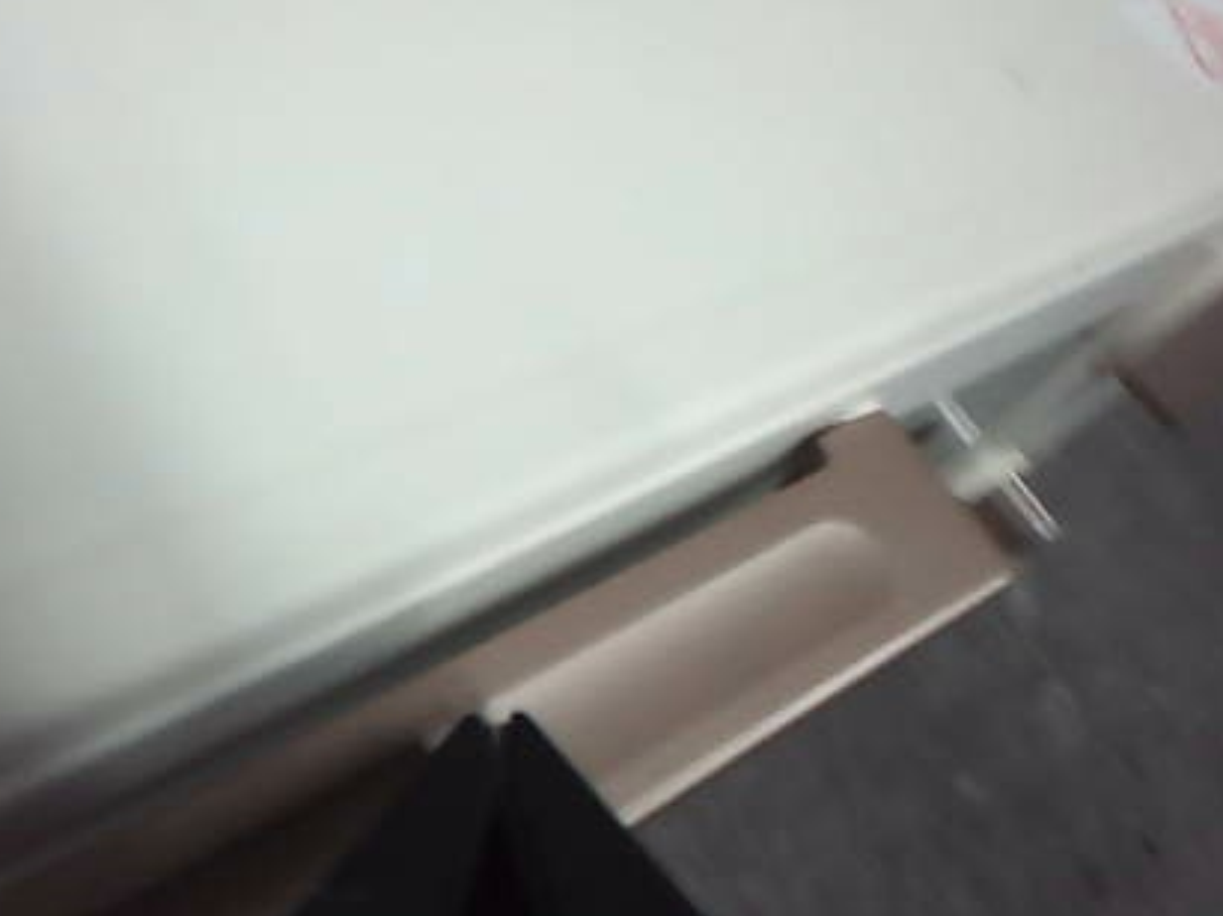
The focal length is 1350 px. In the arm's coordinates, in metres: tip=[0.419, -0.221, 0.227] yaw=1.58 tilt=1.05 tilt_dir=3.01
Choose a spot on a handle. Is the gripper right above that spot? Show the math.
Handle: pixel (742, 634)
Going straight down, the gripper lands at: (509, 751)
Gap right in the picture: about 0.025 m
Gap up in the picture: about 0.017 m
Picture right, in the arm's axes = (cos(yaw), sin(yaw)) = (cos(1.58), sin(1.58)) = (-0.009, 1.000)
Picture up, in the arm's axes = (-sin(yaw), cos(yaw)) = (-1.000, -0.009)
Move = gap right * picture right + gap up * picture up = 0.025 * (-0.009, 1.000) + 0.017 * (-1.000, -0.009) = (-0.017, 0.025) m
Target = tip + move = (0.419, -0.221) + (-0.017, 0.025) = (0.402, -0.196) m
Length of the move = sqrt((-0.017)^2 + 0.025^2) = 0.030 m
Lined up (within 0.02 m)? 0.030 >= 0.02, so no
